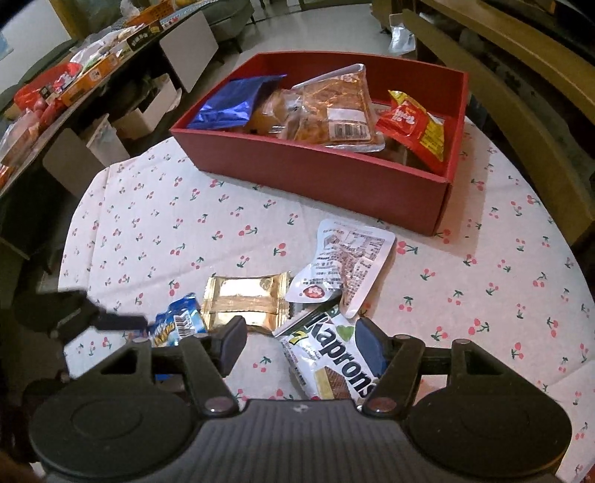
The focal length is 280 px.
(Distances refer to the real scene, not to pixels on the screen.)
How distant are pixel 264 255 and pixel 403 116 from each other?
0.591 ft

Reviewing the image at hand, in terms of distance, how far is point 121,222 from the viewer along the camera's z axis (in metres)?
0.317

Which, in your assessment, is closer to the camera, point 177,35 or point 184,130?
point 184,130

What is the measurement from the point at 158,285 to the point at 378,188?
0.736 ft

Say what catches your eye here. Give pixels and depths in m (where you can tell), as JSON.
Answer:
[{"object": "red box", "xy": [316, 175], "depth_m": 0.218}, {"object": "white cherry-print cloth", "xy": [167, 230], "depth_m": 0.285}, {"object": "blue pack", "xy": [179, 329], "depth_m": 0.209}, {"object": "wooden bench", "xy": [533, 59]}, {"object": "long side table", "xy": [121, 67], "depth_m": 0.510}, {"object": "white pouch", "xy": [346, 268], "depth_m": 0.196}]

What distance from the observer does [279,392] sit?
18.7 cm

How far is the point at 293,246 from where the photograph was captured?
9.40 inches

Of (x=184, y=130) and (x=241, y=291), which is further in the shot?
(x=184, y=130)

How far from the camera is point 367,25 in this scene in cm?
117.3

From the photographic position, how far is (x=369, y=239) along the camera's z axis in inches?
8.50

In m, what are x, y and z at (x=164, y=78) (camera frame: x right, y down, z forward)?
(-0.483, -0.642, 0.744)

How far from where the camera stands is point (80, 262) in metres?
0.299

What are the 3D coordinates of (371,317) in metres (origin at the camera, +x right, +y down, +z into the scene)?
(0.052, 0.044, 0.197)

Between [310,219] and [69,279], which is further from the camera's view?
[69,279]

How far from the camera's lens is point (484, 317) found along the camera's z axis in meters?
0.174

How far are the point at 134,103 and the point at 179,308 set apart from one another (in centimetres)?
87.9

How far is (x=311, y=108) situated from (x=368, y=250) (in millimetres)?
143

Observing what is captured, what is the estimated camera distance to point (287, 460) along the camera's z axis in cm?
4.0
